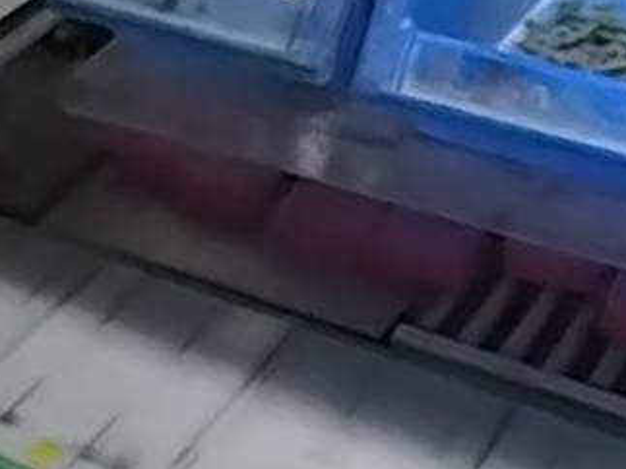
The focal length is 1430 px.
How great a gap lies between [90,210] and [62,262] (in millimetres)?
42

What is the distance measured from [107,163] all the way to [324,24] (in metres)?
0.21

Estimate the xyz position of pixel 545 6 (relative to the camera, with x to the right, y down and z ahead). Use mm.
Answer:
(91, -89, 559)

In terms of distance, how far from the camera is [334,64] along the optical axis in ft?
1.55

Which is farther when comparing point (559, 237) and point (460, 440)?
point (460, 440)

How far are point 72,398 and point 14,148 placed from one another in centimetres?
17.3

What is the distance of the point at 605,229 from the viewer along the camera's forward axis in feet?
1.50

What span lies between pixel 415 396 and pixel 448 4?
14.9 cm

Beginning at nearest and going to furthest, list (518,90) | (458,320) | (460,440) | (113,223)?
1. (518,90)
2. (460,440)
3. (458,320)
4. (113,223)

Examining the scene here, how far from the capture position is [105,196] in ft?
2.14

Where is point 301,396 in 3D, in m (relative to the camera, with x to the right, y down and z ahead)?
(-0.004, 0.061, 0.539)

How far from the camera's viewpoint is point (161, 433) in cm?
52.5

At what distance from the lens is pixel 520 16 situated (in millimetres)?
548

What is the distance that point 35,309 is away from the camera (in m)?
0.59

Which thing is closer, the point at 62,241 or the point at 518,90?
the point at 518,90

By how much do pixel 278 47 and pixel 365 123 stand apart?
0.04 m

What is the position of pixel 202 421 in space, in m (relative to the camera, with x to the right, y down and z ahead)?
(-0.041, 0.069, 0.529)

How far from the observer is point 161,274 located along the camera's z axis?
2.003 feet

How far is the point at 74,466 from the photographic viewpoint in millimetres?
518

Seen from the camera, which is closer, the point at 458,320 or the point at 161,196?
the point at 458,320

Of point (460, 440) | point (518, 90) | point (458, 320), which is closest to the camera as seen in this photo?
point (518, 90)

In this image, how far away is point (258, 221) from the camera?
0.62m

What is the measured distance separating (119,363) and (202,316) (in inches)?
1.63
